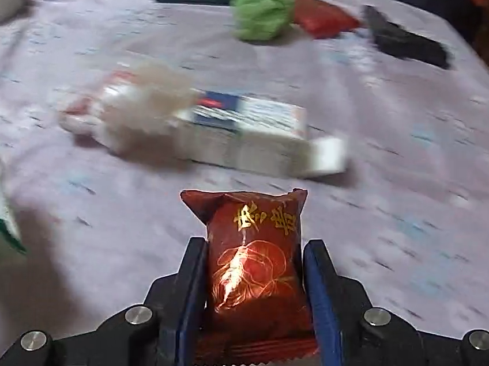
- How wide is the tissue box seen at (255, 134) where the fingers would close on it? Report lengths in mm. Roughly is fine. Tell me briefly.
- roughly 47 millimetres
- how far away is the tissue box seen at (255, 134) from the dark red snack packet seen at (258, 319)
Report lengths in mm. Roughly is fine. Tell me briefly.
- It's about 131 millimetres.
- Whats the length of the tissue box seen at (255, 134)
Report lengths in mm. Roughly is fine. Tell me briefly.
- close to 110 millimetres
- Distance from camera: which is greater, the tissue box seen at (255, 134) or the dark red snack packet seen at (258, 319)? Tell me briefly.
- The tissue box sits farther back.
